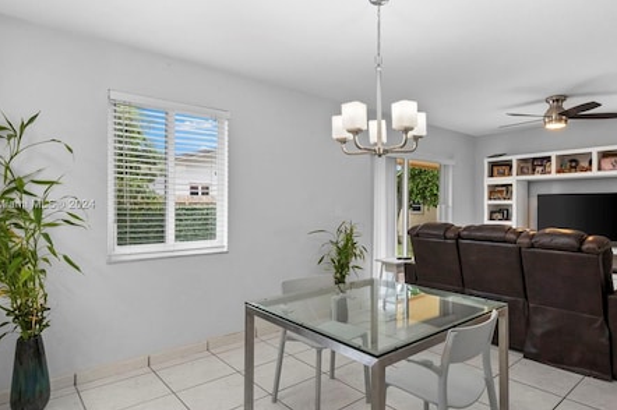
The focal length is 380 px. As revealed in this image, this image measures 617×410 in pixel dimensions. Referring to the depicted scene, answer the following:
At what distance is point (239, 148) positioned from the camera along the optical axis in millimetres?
3820

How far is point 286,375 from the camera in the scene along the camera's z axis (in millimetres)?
3035

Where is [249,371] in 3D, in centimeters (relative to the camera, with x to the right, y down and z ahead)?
(-32, 95, 226)

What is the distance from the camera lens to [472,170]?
21.3ft

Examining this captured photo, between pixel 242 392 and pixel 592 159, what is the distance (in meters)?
5.20

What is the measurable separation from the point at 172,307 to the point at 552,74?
13.4 ft

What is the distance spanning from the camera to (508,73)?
11.2 ft

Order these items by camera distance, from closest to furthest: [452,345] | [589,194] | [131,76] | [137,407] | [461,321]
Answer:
1. [452,345]
2. [461,321]
3. [137,407]
4. [131,76]
5. [589,194]

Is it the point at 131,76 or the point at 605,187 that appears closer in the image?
the point at 131,76

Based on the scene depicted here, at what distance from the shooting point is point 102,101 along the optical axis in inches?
125

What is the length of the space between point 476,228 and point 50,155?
130 inches

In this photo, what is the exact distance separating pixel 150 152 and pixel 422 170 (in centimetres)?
397

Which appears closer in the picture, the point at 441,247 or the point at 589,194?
the point at 441,247

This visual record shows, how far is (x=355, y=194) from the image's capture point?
4658 millimetres

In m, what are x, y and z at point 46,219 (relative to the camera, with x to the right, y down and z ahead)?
(-1.81, 0.10, 3.01)

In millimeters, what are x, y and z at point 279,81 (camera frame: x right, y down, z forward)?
(-258, -1246, 3952)

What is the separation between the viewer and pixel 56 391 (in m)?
2.97

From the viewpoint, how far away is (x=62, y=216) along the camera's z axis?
305 cm

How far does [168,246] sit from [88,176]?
805mm

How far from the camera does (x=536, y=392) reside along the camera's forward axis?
97.4 inches

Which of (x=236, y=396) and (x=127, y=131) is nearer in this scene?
(x=236, y=396)

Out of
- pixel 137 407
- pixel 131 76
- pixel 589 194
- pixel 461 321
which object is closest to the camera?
pixel 461 321

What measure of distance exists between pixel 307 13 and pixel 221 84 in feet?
4.71
